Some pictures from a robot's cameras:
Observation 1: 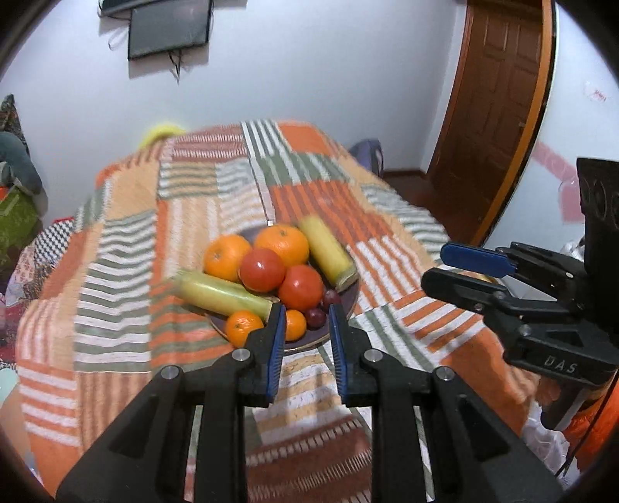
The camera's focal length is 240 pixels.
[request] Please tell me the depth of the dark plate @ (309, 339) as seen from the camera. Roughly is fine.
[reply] 23 cm.
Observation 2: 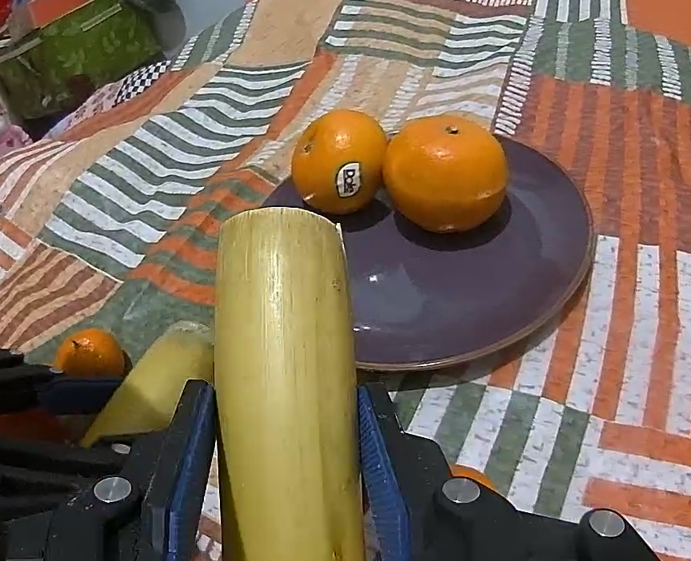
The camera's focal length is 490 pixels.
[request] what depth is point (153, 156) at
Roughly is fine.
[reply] Its depth is about 41 cm.
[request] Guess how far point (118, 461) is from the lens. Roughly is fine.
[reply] That's 15 cm.
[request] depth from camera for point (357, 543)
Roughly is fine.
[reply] Maybe 10 cm.
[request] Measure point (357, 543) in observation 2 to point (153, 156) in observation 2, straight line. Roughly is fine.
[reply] Straight line: 40 cm.
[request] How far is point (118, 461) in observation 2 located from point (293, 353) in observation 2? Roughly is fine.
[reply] They're about 9 cm apart.
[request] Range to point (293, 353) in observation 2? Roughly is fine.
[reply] 11 cm or so.
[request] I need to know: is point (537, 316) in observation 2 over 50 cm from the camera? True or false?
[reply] False.
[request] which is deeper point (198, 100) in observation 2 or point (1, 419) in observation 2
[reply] My answer is point (198, 100) in observation 2.
